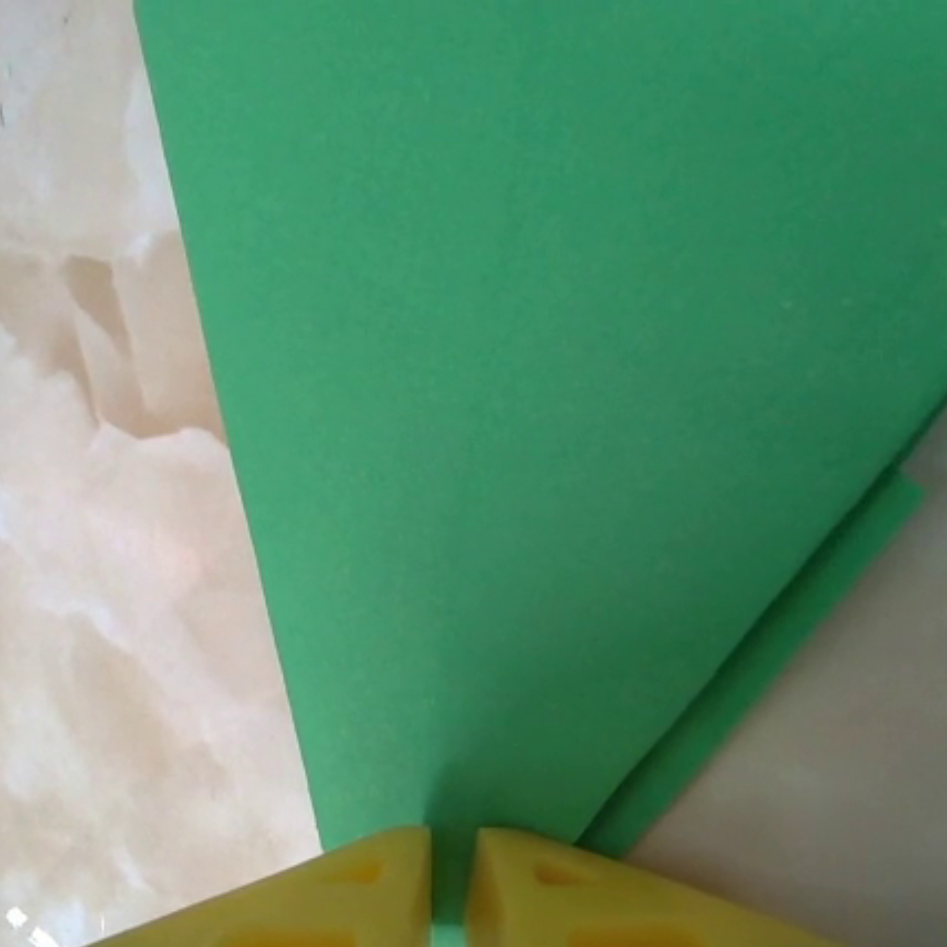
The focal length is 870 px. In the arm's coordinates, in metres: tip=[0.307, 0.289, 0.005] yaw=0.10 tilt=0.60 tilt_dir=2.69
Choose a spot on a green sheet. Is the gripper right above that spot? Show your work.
Green sheet: at (589, 293)
Spot straight below the gripper: (466, 869)
Offset right in the image ≈ 0.014 m
Offset up in the image ≈ 0.058 m
Image right, in the arm's axes = (cos(yaw), sin(yaw)) = (cos(0.10), sin(0.10)) = (0.995, 0.100)
Image up, in the arm's axes = (-sin(yaw), cos(yaw)) = (-0.100, 0.995)
Move = offset right × image right + offset up × image up = 0.014 × (0.995, 0.100) + 0.058 × (-0.100, 0.995) = (0.008, 0.059) m
Goal = tip + move = (0.307, 0.289) + (0.008, 0.059) = (0.315, 0.348) m
Distance to move = √(0.008² + 0.059²) = 0.060 m
Lined up (within 0.02 m)? 0.060 ≥ 0.02, so no
